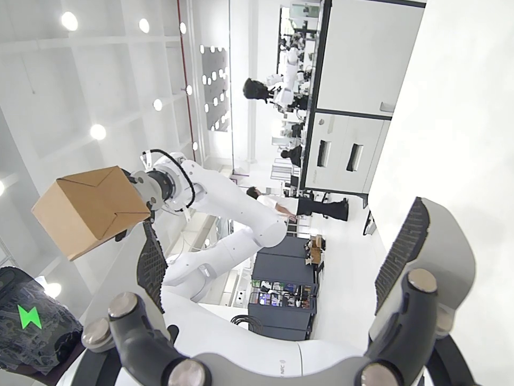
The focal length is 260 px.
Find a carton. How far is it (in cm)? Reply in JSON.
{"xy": [89, 212], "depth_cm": 28.5}
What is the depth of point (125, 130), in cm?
413.9
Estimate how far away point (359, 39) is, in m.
0.812
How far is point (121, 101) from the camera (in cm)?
396.9
